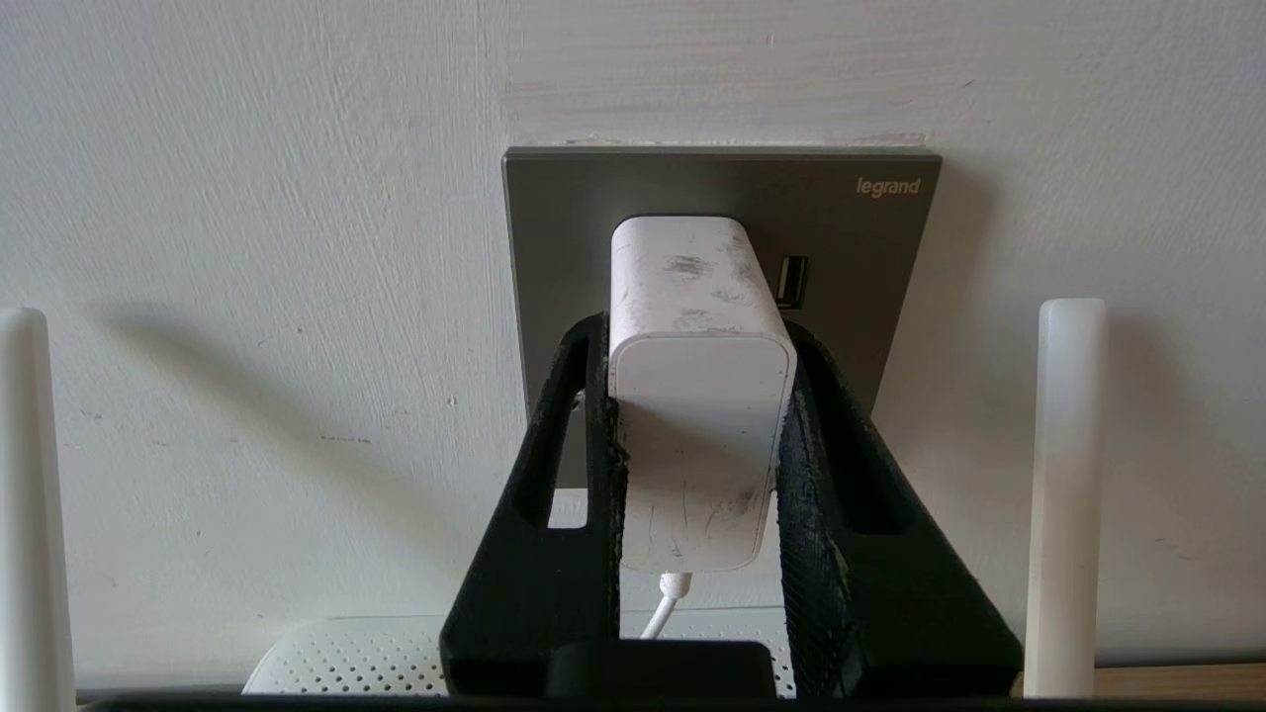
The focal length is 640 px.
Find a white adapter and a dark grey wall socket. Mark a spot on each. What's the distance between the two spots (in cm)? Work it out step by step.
White adapter: pixel (697, 395), depth ≈ 10.4 cm
Dark grey wall socket: pixel (870, 247), depth ≈ 14.0 cm
Difference in the image plane ≈ 5.1 cm
Depth difference = 14.0 − 10.4 = 3.6 cm
Straight-line distance = √(difference in the image plane² + depth difference²) = √(5.1² + 3.6²) = 6.2 cm
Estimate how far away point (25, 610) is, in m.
0.141
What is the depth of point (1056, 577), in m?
0.137
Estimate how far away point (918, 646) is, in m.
0.066
